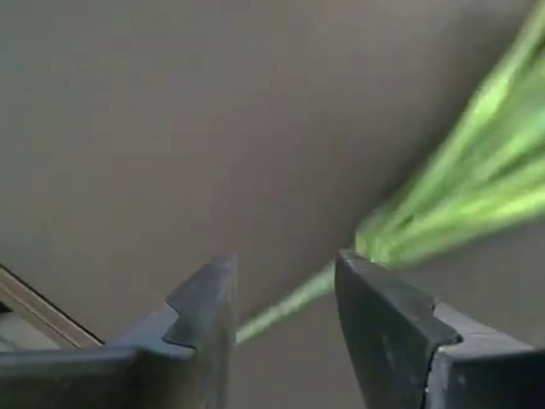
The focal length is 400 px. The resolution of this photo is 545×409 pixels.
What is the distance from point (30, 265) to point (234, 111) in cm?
15.6

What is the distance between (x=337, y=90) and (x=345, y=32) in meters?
0.025

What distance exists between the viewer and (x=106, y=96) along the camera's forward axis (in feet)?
0.672

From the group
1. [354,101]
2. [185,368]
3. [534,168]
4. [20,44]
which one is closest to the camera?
[185,368]

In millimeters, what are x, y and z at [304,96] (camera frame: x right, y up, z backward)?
(15, 50, -186)

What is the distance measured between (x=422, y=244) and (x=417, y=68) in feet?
0.247

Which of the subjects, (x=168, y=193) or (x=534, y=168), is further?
(x=168, y=193)

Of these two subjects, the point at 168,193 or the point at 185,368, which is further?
the point at 168,193

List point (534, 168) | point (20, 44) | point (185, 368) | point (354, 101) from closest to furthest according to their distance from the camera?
point (185, 368) < point (534, 168) < point (354, 101) < point (20, 44)

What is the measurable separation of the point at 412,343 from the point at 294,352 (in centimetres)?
15.6

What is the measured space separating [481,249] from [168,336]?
6.50 inches

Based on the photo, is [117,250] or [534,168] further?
[117,250]

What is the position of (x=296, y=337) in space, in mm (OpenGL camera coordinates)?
(12, -69, -212)

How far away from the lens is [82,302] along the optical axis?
234 millimetres

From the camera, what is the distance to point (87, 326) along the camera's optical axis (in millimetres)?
237

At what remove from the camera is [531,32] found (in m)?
0.158

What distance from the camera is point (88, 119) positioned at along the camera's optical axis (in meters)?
0.209

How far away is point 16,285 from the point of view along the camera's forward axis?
0.240 m

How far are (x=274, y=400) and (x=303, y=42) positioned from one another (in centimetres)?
18.5

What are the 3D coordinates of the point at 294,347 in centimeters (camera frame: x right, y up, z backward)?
(1.2, -7.5, -21.3)

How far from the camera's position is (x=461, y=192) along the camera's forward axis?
0.161 metres

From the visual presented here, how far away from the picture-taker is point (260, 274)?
0.208 meters

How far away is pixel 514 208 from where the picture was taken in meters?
0.156
